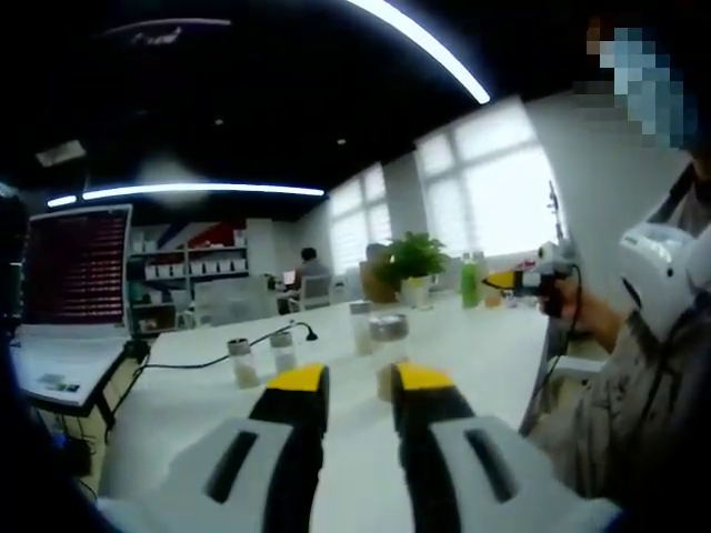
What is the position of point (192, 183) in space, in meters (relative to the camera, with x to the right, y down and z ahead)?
(-2.568, -1.210, 2.712)

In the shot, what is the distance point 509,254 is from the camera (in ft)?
7.117

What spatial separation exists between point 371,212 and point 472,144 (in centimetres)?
199.8

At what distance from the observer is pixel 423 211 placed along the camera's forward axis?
118.40 inches

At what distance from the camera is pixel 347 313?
1108 millimetres

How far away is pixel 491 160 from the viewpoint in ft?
7.186

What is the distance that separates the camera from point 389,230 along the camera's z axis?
3.554 metres

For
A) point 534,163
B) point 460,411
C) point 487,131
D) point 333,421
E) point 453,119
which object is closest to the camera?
point 460,411

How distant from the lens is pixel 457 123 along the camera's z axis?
241.4cm

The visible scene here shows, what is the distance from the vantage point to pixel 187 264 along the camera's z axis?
12.590 ft

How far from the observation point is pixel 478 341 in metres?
0.462

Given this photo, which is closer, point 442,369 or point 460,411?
point 460,411

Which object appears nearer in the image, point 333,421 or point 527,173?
point 333,421

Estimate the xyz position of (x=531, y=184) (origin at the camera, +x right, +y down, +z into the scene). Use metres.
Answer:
(1.811, -0.830, 1.876)

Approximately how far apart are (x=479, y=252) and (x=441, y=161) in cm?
207.2

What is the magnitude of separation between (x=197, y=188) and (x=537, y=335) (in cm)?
402.8

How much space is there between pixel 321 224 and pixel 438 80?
3.720 m

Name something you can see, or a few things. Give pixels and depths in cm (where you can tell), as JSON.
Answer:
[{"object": "green drink bottle", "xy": [471, 280], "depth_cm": 84.1}, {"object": "person", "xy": [618, 400]}, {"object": "white table", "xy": [478, 355], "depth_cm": 38.6}, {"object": "laptop", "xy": [289, 278]}, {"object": "potted plant", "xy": [414, 261], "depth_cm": 113.2}, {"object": "black cable", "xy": [208, 364]}]
